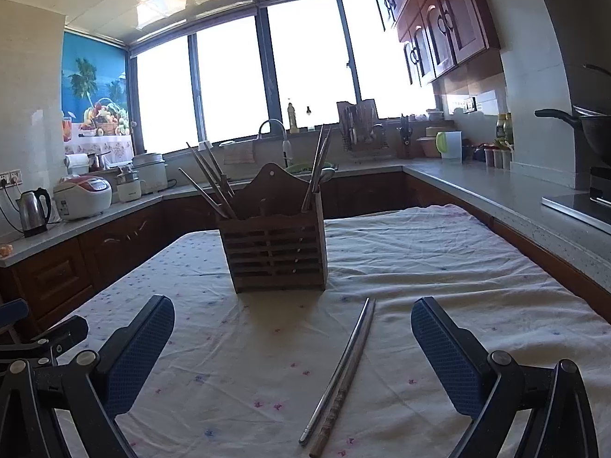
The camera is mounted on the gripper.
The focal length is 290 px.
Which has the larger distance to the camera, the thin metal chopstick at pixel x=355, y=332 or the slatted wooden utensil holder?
The slatted wooden utensil holder.

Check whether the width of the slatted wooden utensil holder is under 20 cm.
Yes.

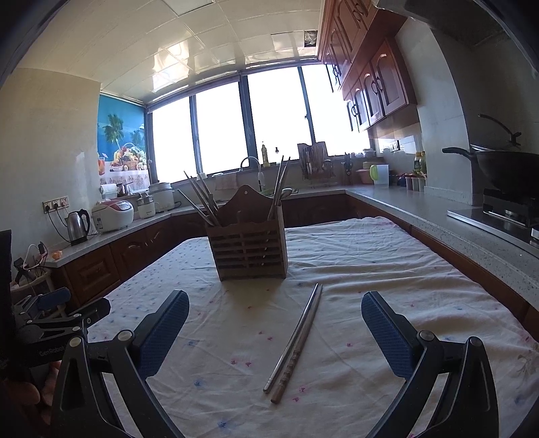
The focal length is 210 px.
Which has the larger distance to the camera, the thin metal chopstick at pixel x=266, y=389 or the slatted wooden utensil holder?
The slatted wooden utensil holder.

